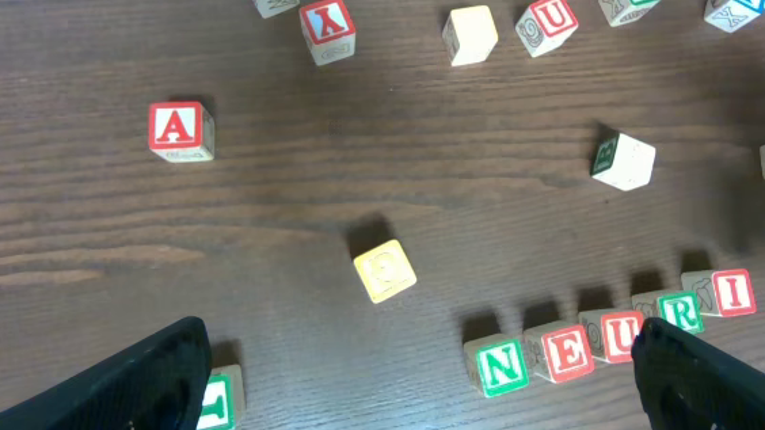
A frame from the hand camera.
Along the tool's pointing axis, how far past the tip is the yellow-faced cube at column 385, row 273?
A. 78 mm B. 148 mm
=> B.
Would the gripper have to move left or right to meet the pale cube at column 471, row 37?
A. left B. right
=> B.
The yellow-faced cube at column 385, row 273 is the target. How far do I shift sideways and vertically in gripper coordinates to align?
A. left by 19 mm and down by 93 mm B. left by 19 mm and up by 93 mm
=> A.
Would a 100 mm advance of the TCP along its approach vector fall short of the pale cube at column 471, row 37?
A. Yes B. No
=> A.
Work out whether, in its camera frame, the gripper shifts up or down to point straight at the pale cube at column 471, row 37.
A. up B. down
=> A.
